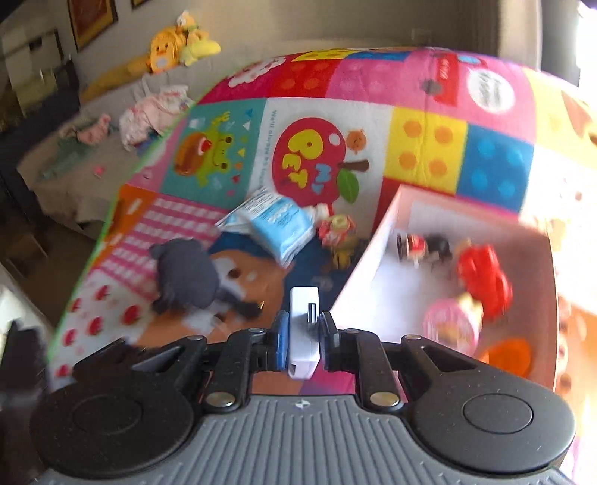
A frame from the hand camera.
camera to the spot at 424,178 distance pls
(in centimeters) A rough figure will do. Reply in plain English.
From the lens, the spot at 424,178 is about 32cm away.
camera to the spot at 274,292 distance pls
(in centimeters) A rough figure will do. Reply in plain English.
From the lens, the spot at 274,292 is about 31cm away.
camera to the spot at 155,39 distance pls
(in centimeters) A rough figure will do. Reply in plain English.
From the lens, the spot at 155,39 is about 102cm away.
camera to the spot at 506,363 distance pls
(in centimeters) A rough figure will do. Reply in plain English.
From the lens, the spot at 506,363 is about 18cm away.
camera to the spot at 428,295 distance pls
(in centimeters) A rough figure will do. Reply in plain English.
From the lens, the spot at 428,295 is about 27cm away.
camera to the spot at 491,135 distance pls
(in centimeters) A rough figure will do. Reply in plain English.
From the lens, the spot at 491,135 is about 27cm away.
